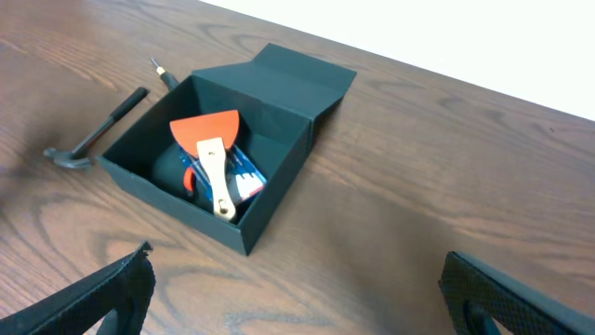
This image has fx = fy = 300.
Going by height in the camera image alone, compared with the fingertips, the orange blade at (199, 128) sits higher.
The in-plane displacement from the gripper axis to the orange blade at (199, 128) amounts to 135 mm to the left and 56 mm down.
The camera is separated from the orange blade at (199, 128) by 419 mm.
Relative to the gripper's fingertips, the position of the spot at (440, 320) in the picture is lower.
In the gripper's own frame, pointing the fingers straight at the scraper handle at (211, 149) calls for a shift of 111 mm to the left and 73 mm down.
